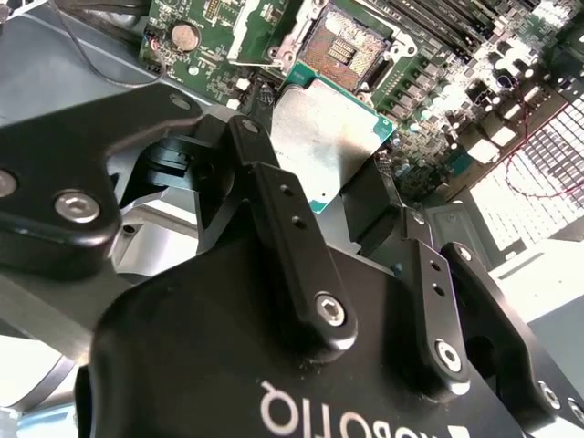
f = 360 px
- measured depth of the spot at (80, 303): 6.4cm
- the spot at (47, 169) depth from viewpoint: 6.7cm
- the spot at (356, 328) camera distance: 6.9cm
- distance the spot at (356, 328) to the spot at (553, 251): 23.1cm
- further back: the spot at (553, 251) or the spot at (68, 161): the spot at (553, 251)
- camera-to-spot at (45, 333) distance: 6.5cm
- depth reading for the spot at (495, 407): 8.1cm
